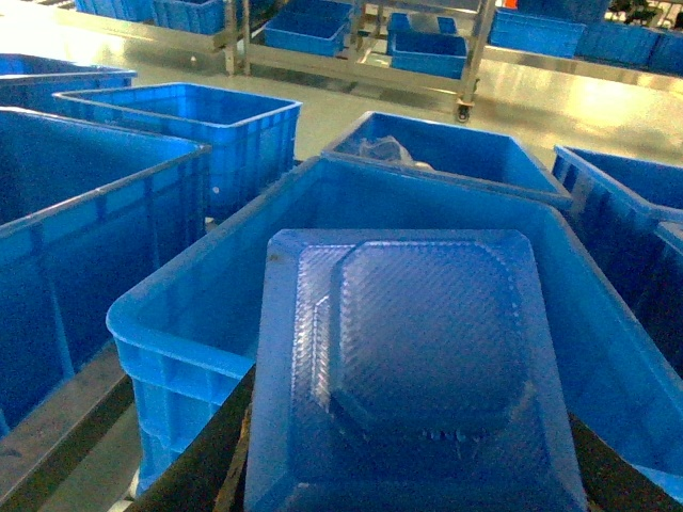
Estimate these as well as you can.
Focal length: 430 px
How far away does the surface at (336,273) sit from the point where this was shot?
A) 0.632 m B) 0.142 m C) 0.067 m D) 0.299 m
C
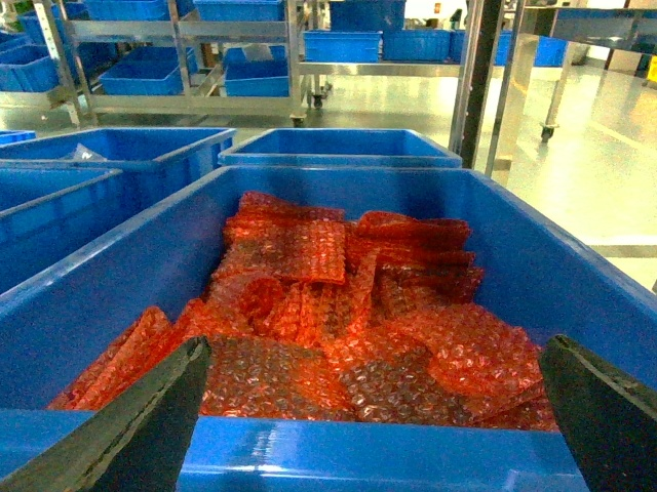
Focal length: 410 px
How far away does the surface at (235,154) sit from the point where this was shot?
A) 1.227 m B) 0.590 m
B
